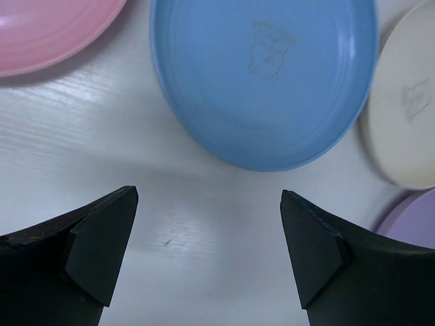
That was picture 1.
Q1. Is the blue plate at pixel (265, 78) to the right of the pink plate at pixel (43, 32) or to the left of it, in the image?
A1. Right.

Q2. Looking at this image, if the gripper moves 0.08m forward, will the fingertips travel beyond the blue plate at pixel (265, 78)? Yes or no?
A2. No.

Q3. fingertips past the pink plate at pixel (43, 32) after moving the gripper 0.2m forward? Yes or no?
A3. Yes.

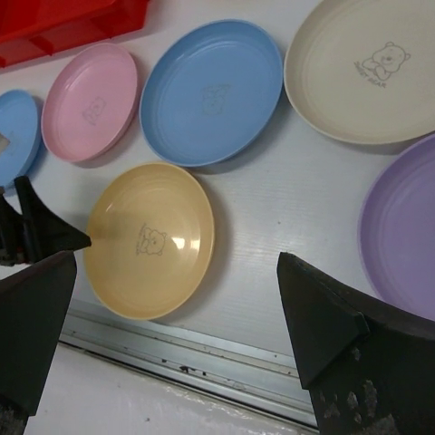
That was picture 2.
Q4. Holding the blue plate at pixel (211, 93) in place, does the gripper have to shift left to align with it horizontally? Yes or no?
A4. No.

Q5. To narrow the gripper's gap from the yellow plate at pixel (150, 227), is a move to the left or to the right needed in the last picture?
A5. Left.

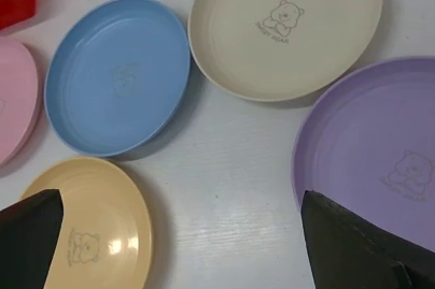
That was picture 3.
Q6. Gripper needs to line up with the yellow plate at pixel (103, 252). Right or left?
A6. Left.

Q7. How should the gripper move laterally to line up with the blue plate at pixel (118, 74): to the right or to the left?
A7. Left.

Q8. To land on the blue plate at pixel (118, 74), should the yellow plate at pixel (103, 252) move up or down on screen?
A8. Up.

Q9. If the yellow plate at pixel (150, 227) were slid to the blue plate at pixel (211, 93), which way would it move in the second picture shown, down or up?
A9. Up.

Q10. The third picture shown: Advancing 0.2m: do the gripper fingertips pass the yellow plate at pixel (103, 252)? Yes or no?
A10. Yes.

